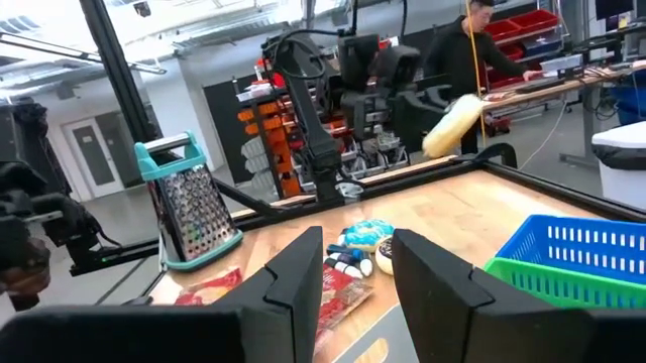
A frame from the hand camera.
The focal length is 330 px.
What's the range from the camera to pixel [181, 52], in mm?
4770
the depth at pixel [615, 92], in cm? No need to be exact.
262
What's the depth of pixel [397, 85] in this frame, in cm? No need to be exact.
46
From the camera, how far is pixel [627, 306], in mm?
253
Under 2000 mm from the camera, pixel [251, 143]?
No.
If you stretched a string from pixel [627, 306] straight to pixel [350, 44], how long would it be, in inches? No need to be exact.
17
